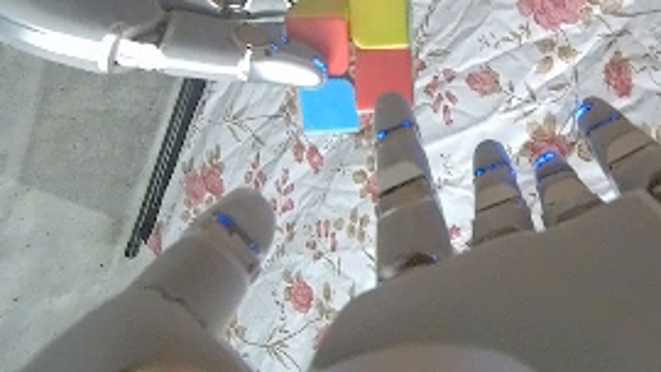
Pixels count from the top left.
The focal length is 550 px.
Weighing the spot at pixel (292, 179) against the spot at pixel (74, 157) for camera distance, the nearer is the spot at pixel (292, 179).
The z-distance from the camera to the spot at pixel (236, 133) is 989 millimeters.
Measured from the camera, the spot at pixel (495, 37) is 629 millimeters away.
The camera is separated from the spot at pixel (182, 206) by 1114 millimeters.
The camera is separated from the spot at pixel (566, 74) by 577 millimeters.
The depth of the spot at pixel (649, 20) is 506 millimeters.
